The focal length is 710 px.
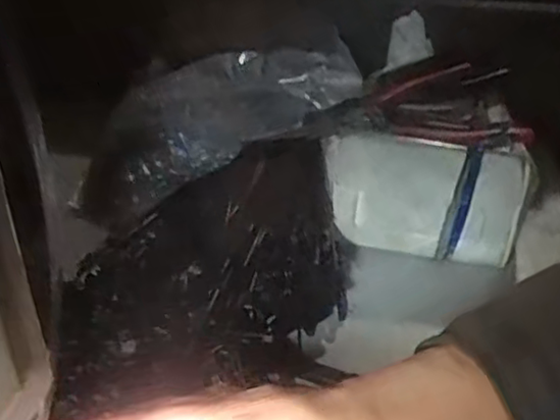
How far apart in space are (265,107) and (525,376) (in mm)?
258

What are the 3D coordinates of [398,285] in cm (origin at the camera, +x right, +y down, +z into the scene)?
(7.4, 4.8, 44.4)

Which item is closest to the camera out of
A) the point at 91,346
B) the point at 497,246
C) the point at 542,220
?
the point at 91,346

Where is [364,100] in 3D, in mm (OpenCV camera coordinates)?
(59, -77, 499)

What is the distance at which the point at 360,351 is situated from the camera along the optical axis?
1.306 feet

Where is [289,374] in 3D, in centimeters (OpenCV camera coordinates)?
(0.5, 8.9, 38.1)

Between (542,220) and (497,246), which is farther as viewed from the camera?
(542,220)

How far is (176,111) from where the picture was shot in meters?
0.49

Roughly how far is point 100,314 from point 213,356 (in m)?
0.07

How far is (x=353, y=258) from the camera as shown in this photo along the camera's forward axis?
45.5 cm

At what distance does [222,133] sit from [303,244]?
11.0cm

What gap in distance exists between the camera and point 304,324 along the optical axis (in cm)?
40.3

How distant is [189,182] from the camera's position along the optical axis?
0.50 metres

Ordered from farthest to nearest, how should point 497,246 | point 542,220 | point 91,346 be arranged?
point 542,220, point 497,246, point 91,346

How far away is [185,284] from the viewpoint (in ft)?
1.34

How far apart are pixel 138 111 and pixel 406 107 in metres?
0.19

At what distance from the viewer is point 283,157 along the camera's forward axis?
0.47 m

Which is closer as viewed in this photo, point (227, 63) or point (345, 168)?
point (345, 168)

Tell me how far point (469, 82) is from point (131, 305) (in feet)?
0.97

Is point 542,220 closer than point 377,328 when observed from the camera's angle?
No

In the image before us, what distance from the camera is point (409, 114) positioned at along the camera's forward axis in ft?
1.64

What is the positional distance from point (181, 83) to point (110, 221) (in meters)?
0.11

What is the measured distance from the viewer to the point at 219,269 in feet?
1.35
